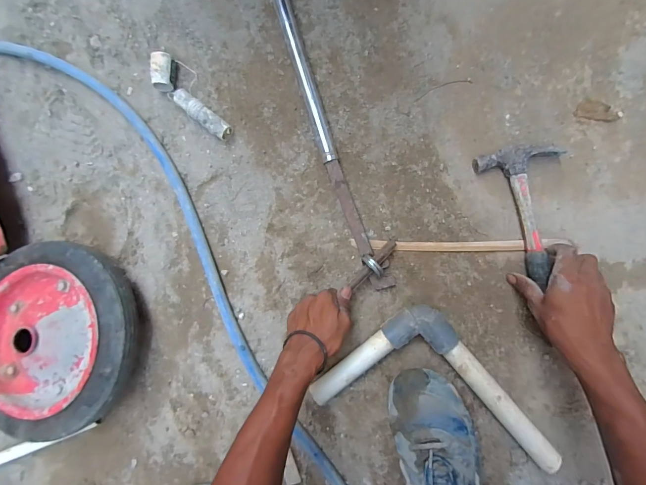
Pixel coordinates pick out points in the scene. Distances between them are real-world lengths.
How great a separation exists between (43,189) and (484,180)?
73.0 cm

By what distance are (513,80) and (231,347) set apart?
58.4 centimetres

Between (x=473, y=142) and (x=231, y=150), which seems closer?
(x=473, y=142)

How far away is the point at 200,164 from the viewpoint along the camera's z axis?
542mm

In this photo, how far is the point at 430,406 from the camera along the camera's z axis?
440mm

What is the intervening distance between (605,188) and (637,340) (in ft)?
0.690

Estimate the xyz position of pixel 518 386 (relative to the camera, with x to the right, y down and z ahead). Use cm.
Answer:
(27.6, 20.3, 47.5)

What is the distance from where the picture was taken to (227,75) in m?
0.539

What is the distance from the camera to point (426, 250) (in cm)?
49.6

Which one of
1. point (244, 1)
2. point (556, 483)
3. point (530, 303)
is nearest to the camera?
point (530, 303)

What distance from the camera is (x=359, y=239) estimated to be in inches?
19.60

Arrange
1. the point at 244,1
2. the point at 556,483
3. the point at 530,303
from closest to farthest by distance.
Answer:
1. the point at 530,303
2. the point at 556,483
3. the point at 244,1

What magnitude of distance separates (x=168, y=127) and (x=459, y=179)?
47.1 cm

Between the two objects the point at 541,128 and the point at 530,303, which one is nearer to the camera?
the point at 530,303

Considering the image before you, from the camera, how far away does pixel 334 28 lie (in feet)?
1.695

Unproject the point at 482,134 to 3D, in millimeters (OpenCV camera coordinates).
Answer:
(233, -158, 487)

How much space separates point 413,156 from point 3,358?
28.20 inches

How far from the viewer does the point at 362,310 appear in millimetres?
512

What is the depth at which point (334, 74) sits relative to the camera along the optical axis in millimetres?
518

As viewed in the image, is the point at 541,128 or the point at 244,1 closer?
the point at 541,128

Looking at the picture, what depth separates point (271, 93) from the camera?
53.2cm

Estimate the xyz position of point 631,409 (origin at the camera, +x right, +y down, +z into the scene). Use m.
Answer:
(0.298, 0.161, 0.326)

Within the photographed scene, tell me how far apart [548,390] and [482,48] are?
0.499 meters
